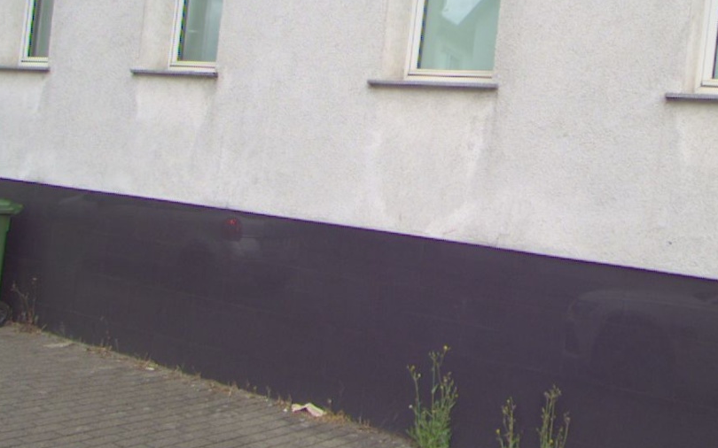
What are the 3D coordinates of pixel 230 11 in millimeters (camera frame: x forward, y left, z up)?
(5955, 838, 1366)

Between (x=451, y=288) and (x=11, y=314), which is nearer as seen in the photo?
(x=451, y=288)

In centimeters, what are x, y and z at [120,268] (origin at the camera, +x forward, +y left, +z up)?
(645, 167, -31)

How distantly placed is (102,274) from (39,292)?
0.71 meters

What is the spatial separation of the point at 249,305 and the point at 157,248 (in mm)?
967

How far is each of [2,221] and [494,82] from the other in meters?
4.04

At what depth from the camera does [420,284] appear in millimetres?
4935

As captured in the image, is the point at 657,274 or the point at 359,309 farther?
the point at 359,309

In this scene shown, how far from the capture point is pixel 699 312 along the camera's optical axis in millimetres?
3994

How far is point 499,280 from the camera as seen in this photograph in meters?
4.65

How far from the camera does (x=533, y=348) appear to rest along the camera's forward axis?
177 inches

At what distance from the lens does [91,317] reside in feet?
21.7

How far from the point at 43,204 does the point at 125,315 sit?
126 cm

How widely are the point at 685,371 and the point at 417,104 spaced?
6.88 ft

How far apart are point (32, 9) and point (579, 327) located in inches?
218

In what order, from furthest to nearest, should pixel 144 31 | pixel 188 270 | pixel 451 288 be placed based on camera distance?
pixel 144 31 → pixel 188 270 → pixel 451 288

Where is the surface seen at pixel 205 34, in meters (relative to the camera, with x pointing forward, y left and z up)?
(6.88, 1.16, 1.40)

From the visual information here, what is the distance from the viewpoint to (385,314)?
5.06m

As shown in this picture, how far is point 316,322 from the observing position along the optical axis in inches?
213

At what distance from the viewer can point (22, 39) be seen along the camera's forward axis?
774 centimetres

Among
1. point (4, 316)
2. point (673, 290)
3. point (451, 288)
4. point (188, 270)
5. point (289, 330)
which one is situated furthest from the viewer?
point (4, 316)

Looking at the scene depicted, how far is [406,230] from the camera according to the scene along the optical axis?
5044 mm

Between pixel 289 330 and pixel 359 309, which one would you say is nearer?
pixel 359 309
